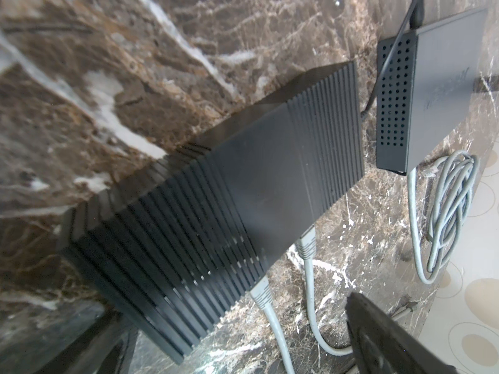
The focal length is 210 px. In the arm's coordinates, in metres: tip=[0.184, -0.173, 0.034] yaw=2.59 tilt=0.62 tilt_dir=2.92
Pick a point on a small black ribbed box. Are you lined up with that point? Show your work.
Small black ribbed box: pixel (175, 239)
Going straight down, the gripper lands at: (236, 302)
Error right in the picture ~ -0.024 m
Error up in the picture ~ 0.037 m
Picture right, in the arm's axes = (cos(yaw), sin(yaw)) = (cos(2.59), sin(2.59)) = (-0.852, 0.524)
Picture up, in the arm's axes = (-sin(yaw), cos(yaw)) = (-0.524, -0.852)
Move = error right * picture right + error up * picture up = -0.024 * (-0.852, 0.524) + 0.037 * (-0.524, -0.852) = (0.001, -0.044) m
Target = tip + move = (0.184, -0.173) + (0.001, -0.044) = (0.185, -0.217) m
Distance to move = sqrt(0.001**2 + (-0.044)**2) = 0.044 m
Lined up (within 0.02 m)? 0.044 >= 0.02, so no
